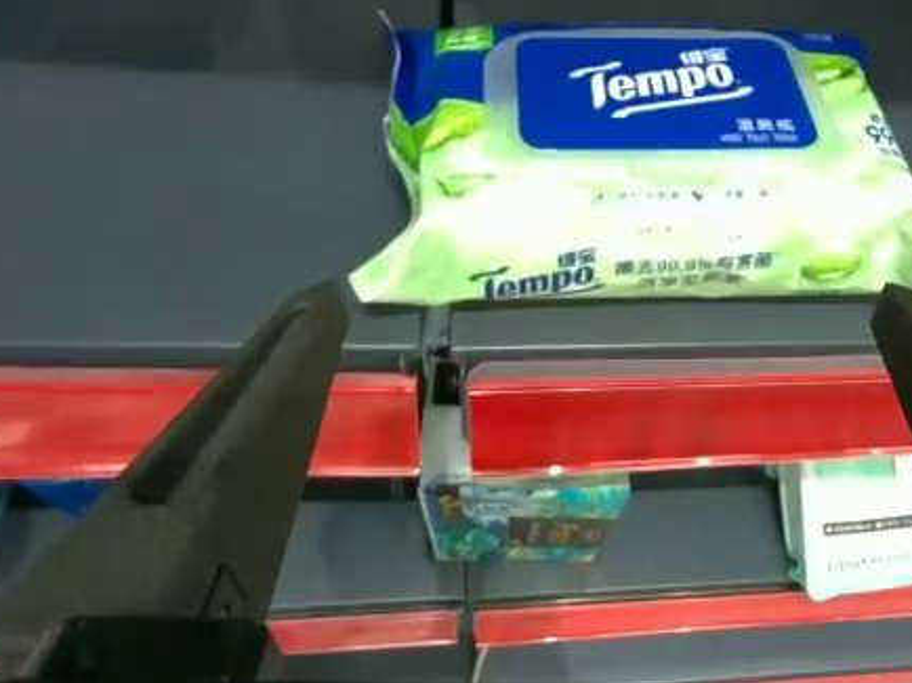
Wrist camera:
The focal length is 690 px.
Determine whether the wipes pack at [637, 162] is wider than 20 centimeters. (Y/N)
N

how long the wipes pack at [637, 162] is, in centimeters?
It's 16.7 centimeters long.

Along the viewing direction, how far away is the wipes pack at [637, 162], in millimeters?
It's roughly 214 millimeters from the lens.

